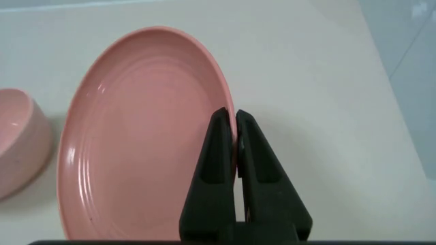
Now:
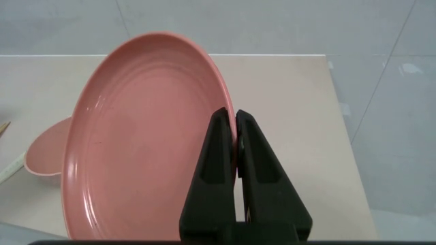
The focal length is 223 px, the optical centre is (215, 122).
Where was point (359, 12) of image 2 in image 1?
out of view
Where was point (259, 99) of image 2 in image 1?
[259, 56]
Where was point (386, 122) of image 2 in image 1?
[424, 78]
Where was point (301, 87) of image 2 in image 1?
[319, 34]
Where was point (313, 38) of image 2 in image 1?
out of view
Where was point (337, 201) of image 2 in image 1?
[392, 228]
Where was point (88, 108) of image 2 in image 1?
moved
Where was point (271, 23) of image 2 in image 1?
out of view
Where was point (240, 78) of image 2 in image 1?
[231, 27]
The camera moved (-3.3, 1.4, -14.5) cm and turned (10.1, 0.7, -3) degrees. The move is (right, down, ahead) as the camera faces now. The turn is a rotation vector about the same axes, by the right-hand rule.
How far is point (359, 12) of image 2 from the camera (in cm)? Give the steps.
In image 1: out of view, so can't triangulate
Depth by eye ≈ 53.2 cm
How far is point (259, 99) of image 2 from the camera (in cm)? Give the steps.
In image 1: (259, 56)
Lens distortion: small
Corrected for the turn = (259, 56) rotated by (-10.1, -0.7, 3) degrees = (257, 99)
Parallax in x = 257 - 259 = -2 px, too small to triangulate
Depth by eye ≈ 51.0 cm
